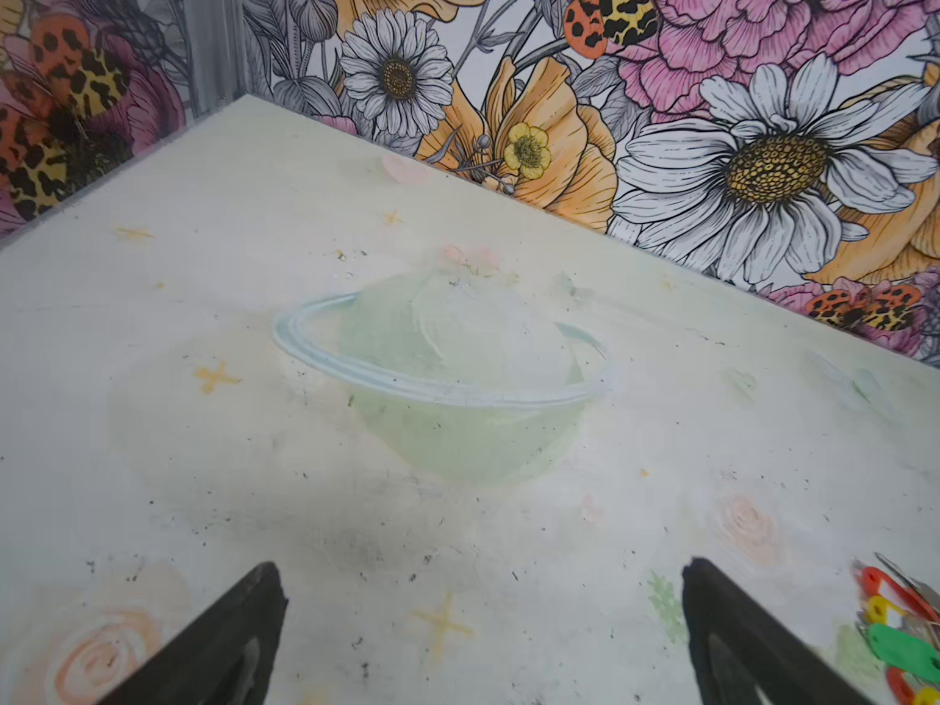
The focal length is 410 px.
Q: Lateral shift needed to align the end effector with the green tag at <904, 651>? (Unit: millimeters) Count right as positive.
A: 290
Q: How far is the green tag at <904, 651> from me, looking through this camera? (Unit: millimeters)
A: 283
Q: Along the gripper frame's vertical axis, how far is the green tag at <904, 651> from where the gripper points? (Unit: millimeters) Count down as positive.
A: 211
